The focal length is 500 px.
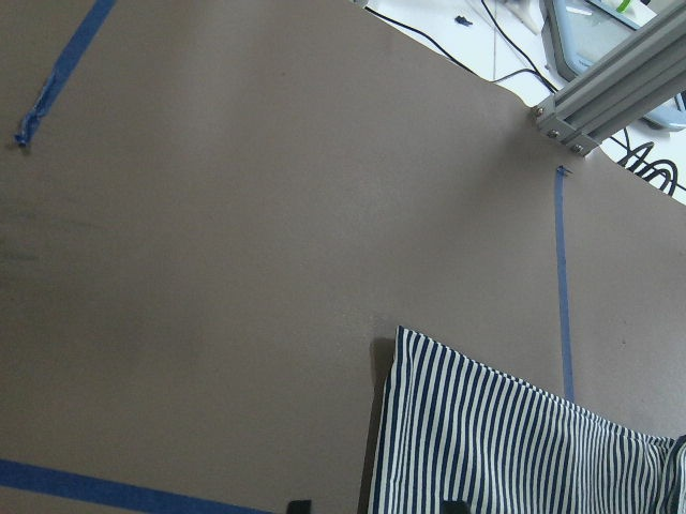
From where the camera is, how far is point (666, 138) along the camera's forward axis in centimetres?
86.8

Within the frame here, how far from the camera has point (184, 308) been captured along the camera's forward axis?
0.27 meters

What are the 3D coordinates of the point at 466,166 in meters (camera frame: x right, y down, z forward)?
(0.105, -0.080, 0.424)

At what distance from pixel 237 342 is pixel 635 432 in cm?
33.2

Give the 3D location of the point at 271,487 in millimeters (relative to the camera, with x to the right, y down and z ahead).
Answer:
(-37, 118, 257)

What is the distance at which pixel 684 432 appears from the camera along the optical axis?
0.43 m

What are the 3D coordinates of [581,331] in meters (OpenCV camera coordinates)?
(0.198, 0.060, 0.414)

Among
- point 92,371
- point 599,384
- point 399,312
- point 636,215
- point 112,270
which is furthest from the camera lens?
point 636,215

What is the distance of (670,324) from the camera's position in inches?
18.83

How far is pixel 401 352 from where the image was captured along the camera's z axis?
321 mm

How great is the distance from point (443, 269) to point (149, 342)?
0.21 m

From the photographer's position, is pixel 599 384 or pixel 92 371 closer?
pixel 92 371

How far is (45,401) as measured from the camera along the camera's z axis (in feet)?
0.74

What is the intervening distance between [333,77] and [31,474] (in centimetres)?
31.9

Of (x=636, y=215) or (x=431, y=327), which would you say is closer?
(x=431, y=327)

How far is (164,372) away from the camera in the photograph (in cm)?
25.3

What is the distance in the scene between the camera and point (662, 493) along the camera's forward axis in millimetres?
385

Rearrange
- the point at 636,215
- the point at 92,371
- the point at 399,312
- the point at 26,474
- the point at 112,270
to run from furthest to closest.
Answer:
the point at 636,215, the point at 399,312, the point at 112,270, the point at 92,371, the point at 26,474

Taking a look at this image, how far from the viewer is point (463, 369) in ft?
1.10

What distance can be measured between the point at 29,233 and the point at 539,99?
0.68m

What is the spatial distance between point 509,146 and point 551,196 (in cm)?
6.1

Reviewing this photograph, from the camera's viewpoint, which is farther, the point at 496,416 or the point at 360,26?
the point at 360,26

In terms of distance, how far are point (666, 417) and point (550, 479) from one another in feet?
0.53
